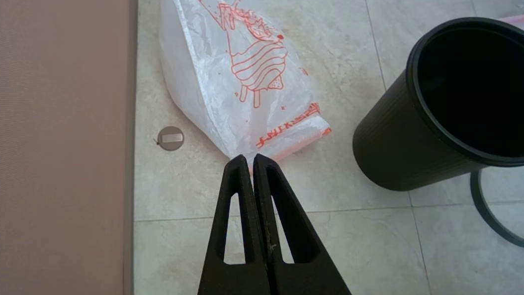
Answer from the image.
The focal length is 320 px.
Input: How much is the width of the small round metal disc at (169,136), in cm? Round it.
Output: 6
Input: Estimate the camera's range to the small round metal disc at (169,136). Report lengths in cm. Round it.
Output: 73
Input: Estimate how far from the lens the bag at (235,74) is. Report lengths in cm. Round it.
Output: 67
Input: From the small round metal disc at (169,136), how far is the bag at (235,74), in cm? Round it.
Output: 20
